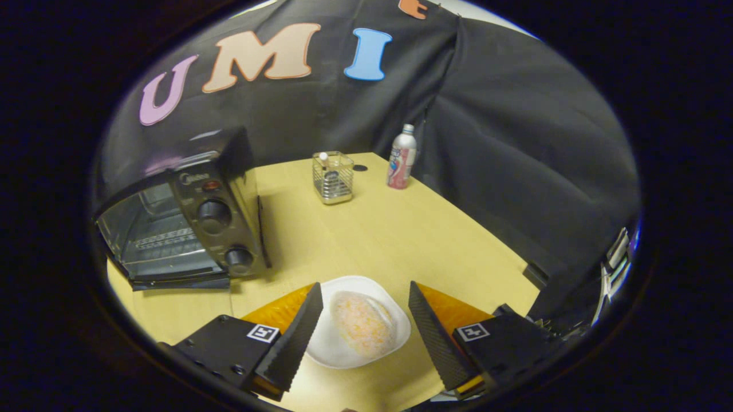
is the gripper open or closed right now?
it's open
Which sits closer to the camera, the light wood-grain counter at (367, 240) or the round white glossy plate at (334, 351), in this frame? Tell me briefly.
The round white glossy plate, I think.
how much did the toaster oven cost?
can't tell from the photo
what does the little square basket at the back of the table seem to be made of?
metal wire
